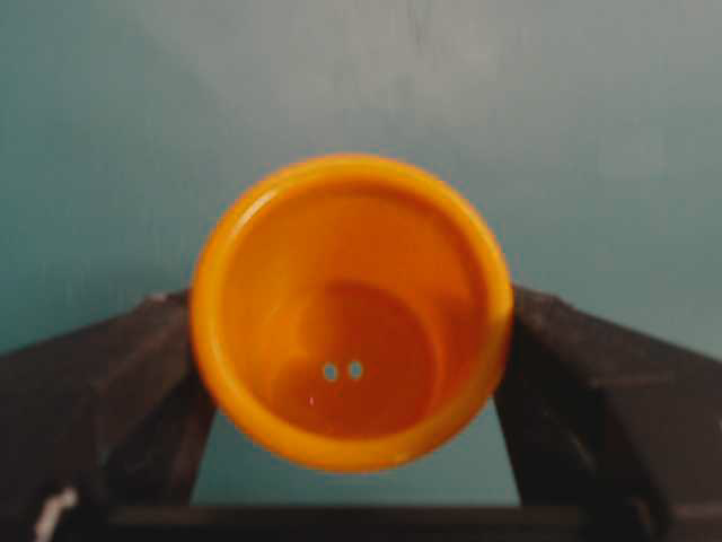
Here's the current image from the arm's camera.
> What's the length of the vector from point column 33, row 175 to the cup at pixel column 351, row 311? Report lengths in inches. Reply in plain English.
They're about 6.7 in apart.
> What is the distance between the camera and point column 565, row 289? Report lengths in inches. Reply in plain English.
Point column 565, row 289 sits about 9.9 in away.
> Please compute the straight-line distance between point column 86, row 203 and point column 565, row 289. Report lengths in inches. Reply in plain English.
The distance is about 6.9 in.
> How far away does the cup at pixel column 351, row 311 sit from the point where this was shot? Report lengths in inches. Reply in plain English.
That's 6.2 in.
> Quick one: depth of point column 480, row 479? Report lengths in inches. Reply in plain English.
About 9.9 in from the camera.
